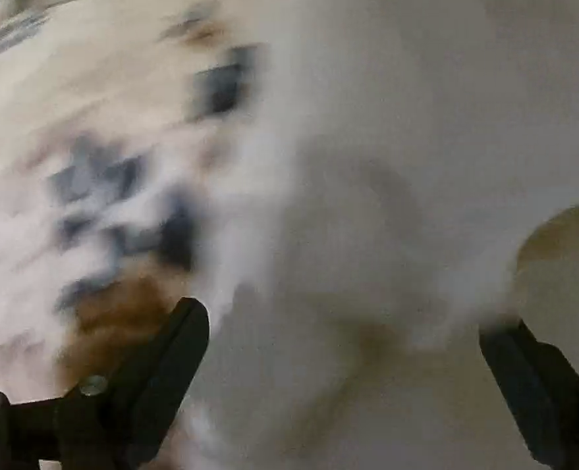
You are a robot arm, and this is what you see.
1. What's the distance from my viewpoint to the spot at pixel (89, 337)?
193 mm
2. the spot at pixel (263, 162) further from lens than the spot at pixel (120, 61)
no
3. How far away from the viewer does the spot at pixel (120, 163) sit?
213 mm
4. At what distance from the camera does the spot at pixel (210, 261) appear?
190 mm
